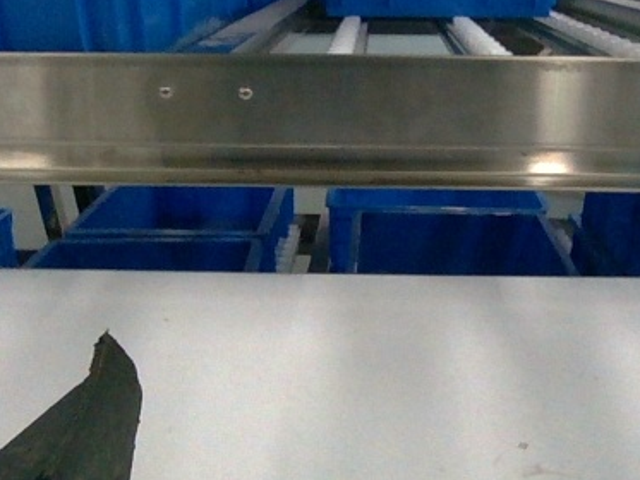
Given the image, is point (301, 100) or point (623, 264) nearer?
point (301, 100)

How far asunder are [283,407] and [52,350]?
0.591 ft

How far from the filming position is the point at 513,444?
414 millimetres

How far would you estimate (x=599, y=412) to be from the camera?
0.434 m

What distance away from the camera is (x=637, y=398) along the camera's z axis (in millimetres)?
444

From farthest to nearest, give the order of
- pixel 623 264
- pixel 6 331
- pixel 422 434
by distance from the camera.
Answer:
1. pixel 623 264
2. pixel 6 331
3. pixel 422 434

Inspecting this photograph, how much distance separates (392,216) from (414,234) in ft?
0.161

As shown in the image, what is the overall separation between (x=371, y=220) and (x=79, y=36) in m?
0.732

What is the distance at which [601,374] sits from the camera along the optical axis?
0.465m

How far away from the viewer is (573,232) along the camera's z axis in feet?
3.596

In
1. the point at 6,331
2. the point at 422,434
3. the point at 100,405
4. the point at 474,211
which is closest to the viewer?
the point at 100,405

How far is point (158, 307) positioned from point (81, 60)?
0.191 meters

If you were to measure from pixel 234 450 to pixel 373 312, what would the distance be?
6.32 inches

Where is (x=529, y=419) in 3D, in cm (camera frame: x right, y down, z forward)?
(13.2, 11.3, 43.2)

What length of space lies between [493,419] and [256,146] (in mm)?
254

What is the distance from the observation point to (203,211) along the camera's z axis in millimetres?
1525

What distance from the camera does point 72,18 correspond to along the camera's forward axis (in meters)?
0.496

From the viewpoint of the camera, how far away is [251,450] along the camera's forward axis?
1.382ft

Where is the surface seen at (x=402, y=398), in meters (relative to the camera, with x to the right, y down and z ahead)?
(0.054, 0.103, 0.452)

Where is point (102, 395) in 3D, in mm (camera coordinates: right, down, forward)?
(-28, 20, 93)

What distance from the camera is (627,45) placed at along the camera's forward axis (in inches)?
27.87

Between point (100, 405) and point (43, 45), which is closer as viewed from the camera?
point (100, 405)

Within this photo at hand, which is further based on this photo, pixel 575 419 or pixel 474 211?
pixel 474 211
